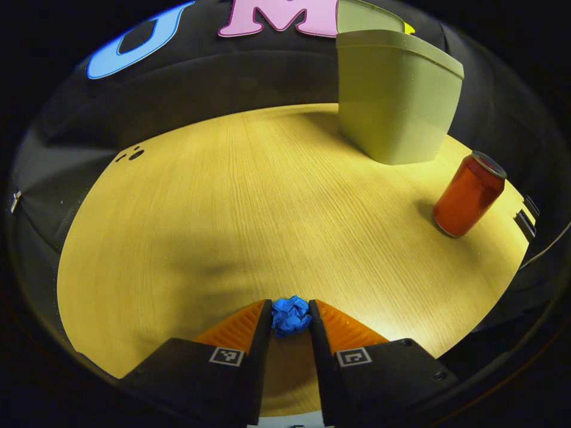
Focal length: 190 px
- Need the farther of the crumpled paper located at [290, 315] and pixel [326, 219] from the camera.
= pixel [326, 219]
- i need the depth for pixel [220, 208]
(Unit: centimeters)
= 22.6
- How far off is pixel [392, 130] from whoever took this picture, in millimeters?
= 225
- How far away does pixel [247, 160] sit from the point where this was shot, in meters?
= 0.299
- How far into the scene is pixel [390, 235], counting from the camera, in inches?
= 7.3
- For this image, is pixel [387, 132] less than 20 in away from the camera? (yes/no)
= Yes
